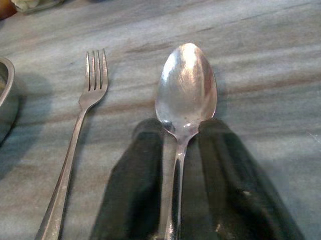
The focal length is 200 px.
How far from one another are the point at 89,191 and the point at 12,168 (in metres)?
0.07

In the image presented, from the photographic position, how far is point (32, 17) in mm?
350

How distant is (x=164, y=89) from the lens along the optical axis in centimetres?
13.2

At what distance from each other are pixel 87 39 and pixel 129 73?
0.344ft

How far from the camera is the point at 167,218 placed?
9.7 cm

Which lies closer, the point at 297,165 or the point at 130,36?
the point at 297,165

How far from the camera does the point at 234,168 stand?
0.06 meters

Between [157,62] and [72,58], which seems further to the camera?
[72,58]

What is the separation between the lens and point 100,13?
28.5 centimetres

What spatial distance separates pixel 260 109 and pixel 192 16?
140mm

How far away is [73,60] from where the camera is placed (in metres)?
0.23

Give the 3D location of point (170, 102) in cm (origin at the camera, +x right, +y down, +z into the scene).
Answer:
(0.6, -0.9, 12.7)

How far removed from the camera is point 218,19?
0.20 meters

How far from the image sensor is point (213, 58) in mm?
169

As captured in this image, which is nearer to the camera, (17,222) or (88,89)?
(17,222)

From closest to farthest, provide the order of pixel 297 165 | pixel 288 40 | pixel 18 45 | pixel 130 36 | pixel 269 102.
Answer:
1. pixel 297 165
2. pixel 269 102
3. pixel 288 40
4. pixel 130 36
5. pixel 18 45

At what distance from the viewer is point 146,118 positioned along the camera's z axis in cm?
14.5

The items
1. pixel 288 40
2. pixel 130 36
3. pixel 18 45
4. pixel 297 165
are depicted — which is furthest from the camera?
pixel 18 45

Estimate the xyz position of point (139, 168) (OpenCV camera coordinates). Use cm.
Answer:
(-0.7, 1.6, 6.5)

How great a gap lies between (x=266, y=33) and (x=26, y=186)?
8.66 inches

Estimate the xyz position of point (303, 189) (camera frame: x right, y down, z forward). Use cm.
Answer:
(6.9, 3.5, 9.8)

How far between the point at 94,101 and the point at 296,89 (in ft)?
0.48
